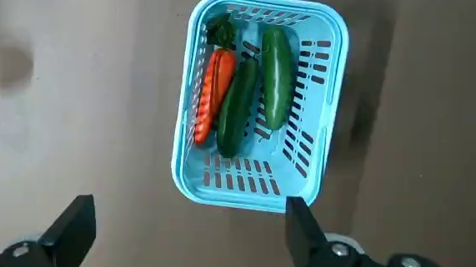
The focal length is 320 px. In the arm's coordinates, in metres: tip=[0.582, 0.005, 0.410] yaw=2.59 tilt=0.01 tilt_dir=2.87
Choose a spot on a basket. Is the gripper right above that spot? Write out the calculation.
Basket: at (263, 97)
Spot straight below the gripper: (204, 93)
Offset right in the picture ≈ 0.099 m
Offset up in the picture ≈ -0.011 m
Picture right, in the arm's axes = (cos(yaw), sin(yaw)) = (cos(2.59), sin(2.59)) = (-0.852, 0.524)
Picture up, in the arm's axes = (-sin(yaw), cos(yaw)) = (-0.524, -0.852)
Move = offset right × picture right + offset up × picture up = 0.099 × (-0.852, 0.524) + (-0.011) × (-0.524, -0.852) = (-0.079, 0.061) m
Goal = tip + move = (0.582, 0.005) + (-0.079, 0.061) = (0.503, 0.066) m
Length of the move = √((-0.079)² + 0.061²) = 0.100 m
Lined up (within 0.02 m)? 0.100 ≥ 0.02, so no
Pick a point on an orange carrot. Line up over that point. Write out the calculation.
Orange carrot: at (214, 92)
Spot straight below the gripper: (204, 93)
Offset right in the picture ≈ 0.016 m
Offset up in the picture ≈ 0.002 m
Picture right, in the arm's axes = (cos(yaw), sin(yaw)) = (cos(2.59), sin(2.59)) = (-0.852, 0.524)
Picture up, in the arm's axes = (-sin(yaw), cos(yaw)) = (-0.524, -0.852)
Move = offset right × picture right + offset up × picture up = 0.016 × (-0.852, 0.524) + 0.002 × (-0.524, -0.852) = (-0.015, 0.007) m
Goal = tip + move = (0.582, 0.005) + (-0.015, 0.007) = (0.567, 0.012) m
Length of the move = √((-0.015)² + 0.007²) = 0.017 m
Lined up before moving (within 0.02 m)? 0.017 < 0.02, so yes
